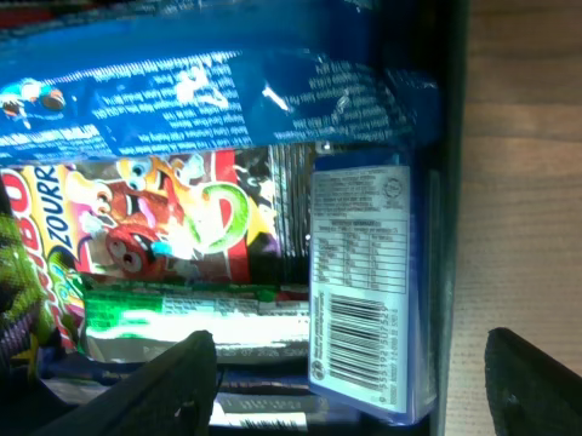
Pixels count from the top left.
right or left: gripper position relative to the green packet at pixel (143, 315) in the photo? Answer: Right.
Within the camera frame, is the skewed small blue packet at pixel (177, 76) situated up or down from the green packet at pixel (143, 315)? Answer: Up.
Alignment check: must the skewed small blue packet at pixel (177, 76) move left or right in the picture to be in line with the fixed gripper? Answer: Right.
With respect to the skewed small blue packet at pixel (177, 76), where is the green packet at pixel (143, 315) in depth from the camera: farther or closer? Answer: Farther.
